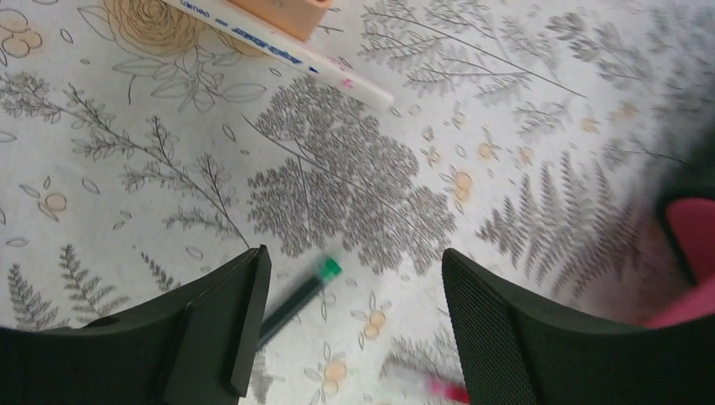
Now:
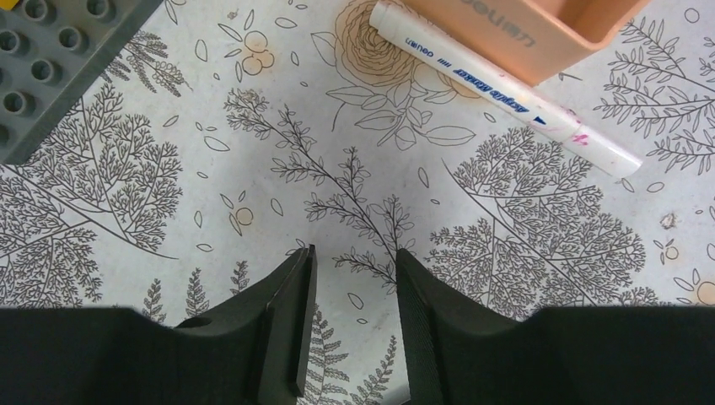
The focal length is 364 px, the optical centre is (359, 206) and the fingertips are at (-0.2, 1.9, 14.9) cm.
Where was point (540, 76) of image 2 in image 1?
[304, 31]
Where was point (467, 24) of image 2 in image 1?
out of view
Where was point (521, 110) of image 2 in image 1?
[297, 62]
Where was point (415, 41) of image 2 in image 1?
[189, 2]
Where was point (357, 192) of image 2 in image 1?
[170, 157]
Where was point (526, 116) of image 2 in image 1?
[302, 67]
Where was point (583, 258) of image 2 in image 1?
[375, 173]
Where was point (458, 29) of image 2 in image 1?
out of view
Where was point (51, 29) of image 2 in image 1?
out of view
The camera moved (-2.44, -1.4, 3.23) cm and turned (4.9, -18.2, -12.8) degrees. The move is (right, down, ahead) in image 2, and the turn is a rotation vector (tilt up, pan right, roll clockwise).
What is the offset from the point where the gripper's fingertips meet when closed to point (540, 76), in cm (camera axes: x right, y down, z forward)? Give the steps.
Match in image 1: (304, 31)
Lens distortion: small
Corrected for the turn = (304, 31) rotated by (-4.9, 18.2, 12.8) degrees = (456, 70)
Disparity in x = 456 - 540 = -84 px
Pixels from centre = 456 - 359 = 97 px
Depth = (focal length * move right - pixels from centre * move ahead) / disparity = (364 * (-2.44) - 97 * 3.23) / (-84) = (-888.16 - 313.31) / (-84) = -1201.47 / (-84) = 14.3 cm
Right of the camera = (x - centre x) * depth / focal length = (540 - 359) * 14.3 / 364 = 7.1 cm
Down from the camera = (y - centre y) * depth / focal length = (76 - 206) * 14.3 / 364 = -5.1 cm
Offset = (right, down, depth) - fingertips = (7.1, -5.1, 14.3) - (-0.2, 1.9, 14.9) = (7.3, -7.0, -0.6) cm
Between the fingers? no
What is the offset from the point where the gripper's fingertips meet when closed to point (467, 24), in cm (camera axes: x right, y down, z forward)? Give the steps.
Match in image 1: out of view, so can't triangulate
Depth by eye: about 13.5 cm
Right of the camera = (x - centre x) * depth / focal length = (467 - 359) * 13.5 / 364 = 4.0 cm
Down from the camera = (y - centre y) * depth / focal length = (24 - 206) * 13.5 / 364 = -6.8 cm
Offset = (right, down, depth) - fingertips = (4.0, -6.8, 13.5) - (-0.2, 1.9, 14.9) = (4.2, -8.7, -1.4) cm
Between the fingers? no
